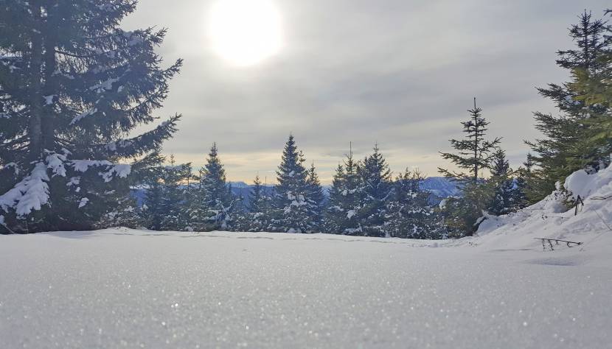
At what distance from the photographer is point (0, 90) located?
9.18 meters

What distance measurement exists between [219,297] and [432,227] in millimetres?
36677

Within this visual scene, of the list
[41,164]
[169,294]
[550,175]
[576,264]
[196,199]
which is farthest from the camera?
[196,199]

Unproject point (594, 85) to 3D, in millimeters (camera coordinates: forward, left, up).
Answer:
(5039, -4658, 1446)

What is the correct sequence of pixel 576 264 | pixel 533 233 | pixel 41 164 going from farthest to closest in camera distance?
pixel 41 164, pixel 533 233, pixel 576 264

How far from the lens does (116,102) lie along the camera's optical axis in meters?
10.8

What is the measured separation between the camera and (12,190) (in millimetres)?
8320

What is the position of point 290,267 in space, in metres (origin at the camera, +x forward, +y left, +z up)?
(2.08, 0.10, -0.62)

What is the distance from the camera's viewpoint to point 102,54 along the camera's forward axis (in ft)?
35.8

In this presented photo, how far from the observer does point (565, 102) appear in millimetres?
15000

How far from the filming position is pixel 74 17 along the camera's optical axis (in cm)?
1013

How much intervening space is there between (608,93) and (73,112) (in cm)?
1357

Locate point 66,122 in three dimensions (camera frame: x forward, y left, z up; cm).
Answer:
(1009, 773, 168)

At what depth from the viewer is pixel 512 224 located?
730 centimetres

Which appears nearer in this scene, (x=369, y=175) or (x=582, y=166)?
(x=582, y=166)

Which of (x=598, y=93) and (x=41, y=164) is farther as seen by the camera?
(x=41, y=164)

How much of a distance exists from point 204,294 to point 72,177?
427 inches

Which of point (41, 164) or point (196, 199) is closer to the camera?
point (41, 164)

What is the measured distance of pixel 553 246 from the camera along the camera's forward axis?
404 centimetres

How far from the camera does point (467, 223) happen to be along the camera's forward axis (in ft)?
46.5

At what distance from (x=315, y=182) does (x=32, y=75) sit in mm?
32575

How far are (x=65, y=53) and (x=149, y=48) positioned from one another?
2597mm

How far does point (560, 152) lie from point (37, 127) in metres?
18.6
